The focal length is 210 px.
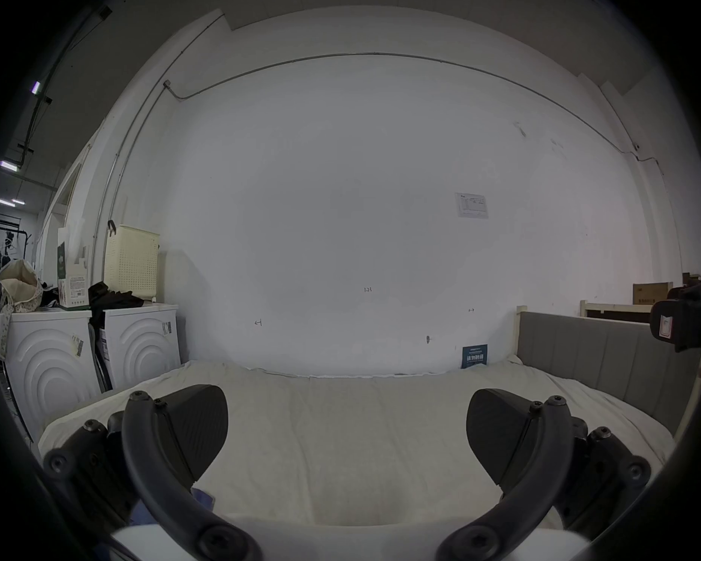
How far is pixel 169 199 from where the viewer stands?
1.272 m

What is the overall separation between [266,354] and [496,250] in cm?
153.2

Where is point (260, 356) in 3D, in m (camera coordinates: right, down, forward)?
(-0.536, 0.454, 1.151)

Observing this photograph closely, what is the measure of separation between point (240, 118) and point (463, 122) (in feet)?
5.685

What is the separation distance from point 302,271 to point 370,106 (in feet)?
4.188

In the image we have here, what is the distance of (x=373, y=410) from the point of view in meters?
0.683

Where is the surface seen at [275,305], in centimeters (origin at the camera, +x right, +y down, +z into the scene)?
(-42.9, 14.3, 116.6)

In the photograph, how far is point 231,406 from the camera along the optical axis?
2.060 ft

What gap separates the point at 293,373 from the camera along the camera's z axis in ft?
3.708

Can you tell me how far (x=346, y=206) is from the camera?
3.848 feet

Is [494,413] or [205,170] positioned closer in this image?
[494,413]

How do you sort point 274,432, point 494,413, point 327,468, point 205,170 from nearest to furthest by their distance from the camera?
point 494,413 → point 327,468 → point 274,432 → point 205,170

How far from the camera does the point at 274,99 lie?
1.240 meters

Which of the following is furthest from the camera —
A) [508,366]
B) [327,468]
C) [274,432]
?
[508,366]

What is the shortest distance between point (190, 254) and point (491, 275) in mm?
1979

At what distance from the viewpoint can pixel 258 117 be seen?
48.70 inches

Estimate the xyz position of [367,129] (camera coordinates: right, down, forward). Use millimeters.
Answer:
(114, -1007, 1192)

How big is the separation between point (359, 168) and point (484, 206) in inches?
32.25

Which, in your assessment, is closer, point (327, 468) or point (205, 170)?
point (327, 468)

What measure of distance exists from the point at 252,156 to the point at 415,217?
3.828 feet

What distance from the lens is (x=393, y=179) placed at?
1169 mm

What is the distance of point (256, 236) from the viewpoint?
3.917ft
